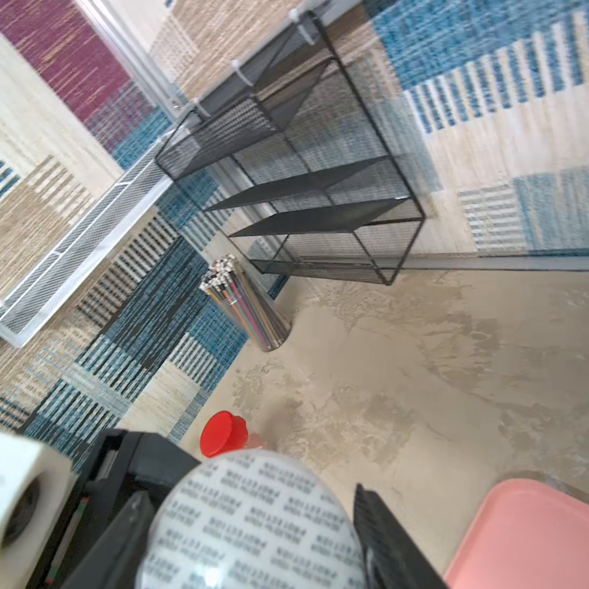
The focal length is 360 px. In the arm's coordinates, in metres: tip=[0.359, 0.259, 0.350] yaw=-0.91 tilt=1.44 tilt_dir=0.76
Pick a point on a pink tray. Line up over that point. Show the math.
Pink tray: at (554, 568)
Where the gripper would land: (256, 518)
Offset right in the picture ≈ 0.053 m
Offset up in the picture ≈ 0.078 m, ignoring height (the point only appears below the landing spot because of the viewpoint)
Picture right, in the arm's axes = (cos(yaw), sin(yaw)) = (cos(-0.91), sin(-0.91)) = (0.614, -0.790)
Picture up, in the arm's axes = (-sin(yaw), cos(yaw)) = (0.790, 0.614)
Move = offset right * picture right + offset up * picture up = 0.053 * (0.614, -0.790) + 0.078 * (0.790, 0.614) = (0.094, 0.006) m
New position = tip + move = (0.359, 0.259) + (0.094, 0.006) = (0.453, 0.265) m
Distance to move = sqrt(0.094^2 + 0.006^2) = 0.094 m
Lined up already (within 0.02 m)? 0.094 >= 0.02, so no
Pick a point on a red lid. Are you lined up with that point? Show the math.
Red lid: at (223, 438)
Where the gripper would land: (256, 518)
Offset right in the picture ≈ -0.232 m
Offset up in the picture ≈ 0.262 m
Picture right, in the arm's axes = (cos(yaw), sin(yaw)) = (cos(-0.91), sin(-0.91)) = (0.614, -0.790)
Picture up, in the arm's axes = (-sin(yaw), cos(yaw)) = (0.790, 0.614)
Move = offset right * picture right + offset up * picture up = -0.232 * (0.614, -0.790) + 0.262 * (0.790, 0.614) = (0.065, 0.344) m
New position = tip + move = (0.359, 0.259) + (0.065, 0.344) = (0.424, 0.603) m
Distance to move = sqrt(0.065^2 + 0.344^2) = 0.350 m
Lined up (within 0.02 m)? 0.350 >= 0.02, so no
